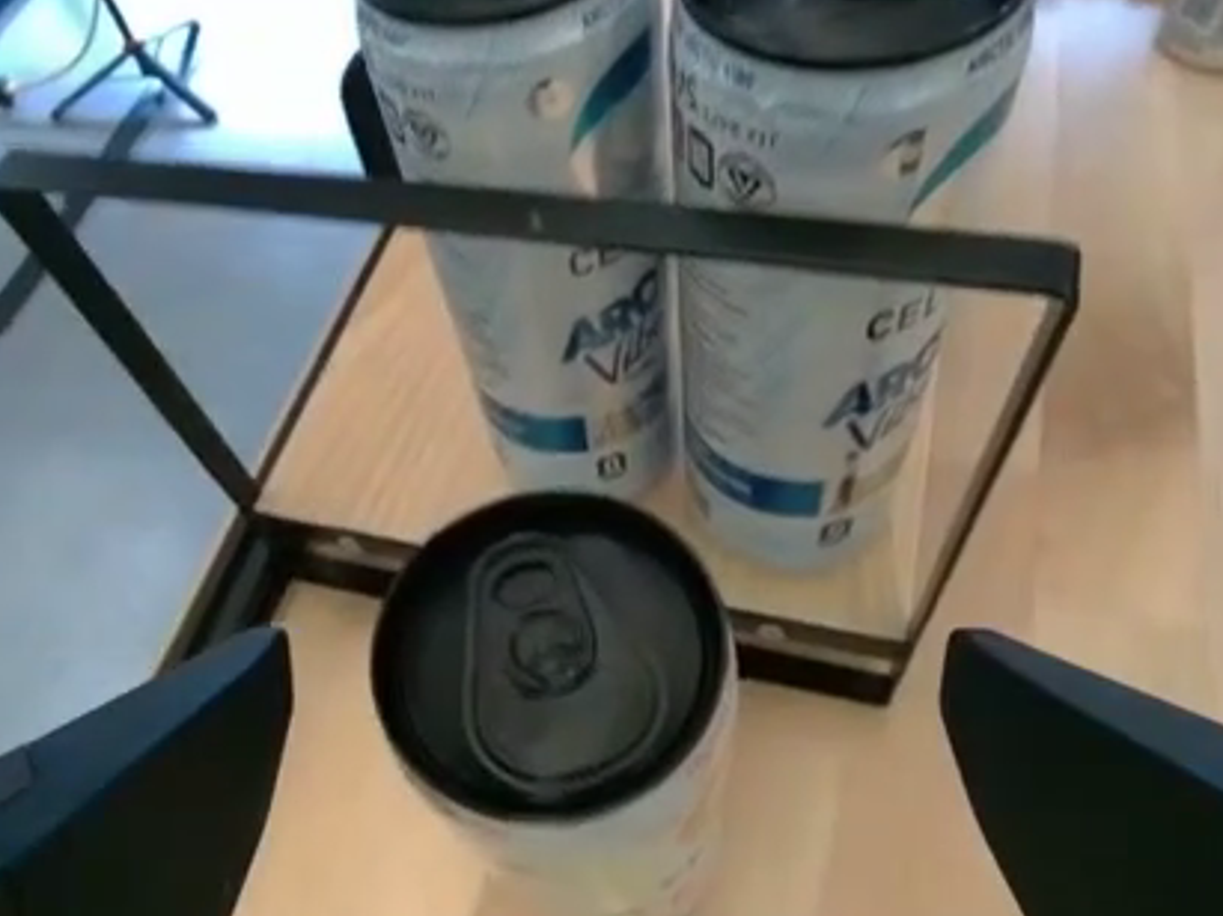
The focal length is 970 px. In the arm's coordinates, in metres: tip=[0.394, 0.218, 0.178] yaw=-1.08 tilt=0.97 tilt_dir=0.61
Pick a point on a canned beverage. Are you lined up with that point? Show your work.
Canned beverage: pixel (551, 652)
Where the gripper would land if lowered vertically: (629, 760)
Error right in the image: about -0.010 m
Error up in the image: about 0.017 m
Image right, in the arm's axes = (cos(yaw), sin(yaw)) = (cos(-1.08), sin(-1.08)) = (0.471, -0.882)
Image up, in the arm's axes = (-sin(yaw), cos(yaw)) = (0.882, 0.471)
Move = error right * image right + error up * image up = -0.010 * (0.471, -0.882) + 0.017 * (0.882, 0.471) = (0.010, 0.017) m
Goal = tip + move = (0.394, 0.218) + (0.010, 0.017) = (0.404, 0.235) m
Length of the move = sqrt(0.010^2 + 0.017^2) = 0.01972 m
Lined up (within 0.02 m)? 0.01972 < 0.02, so yes
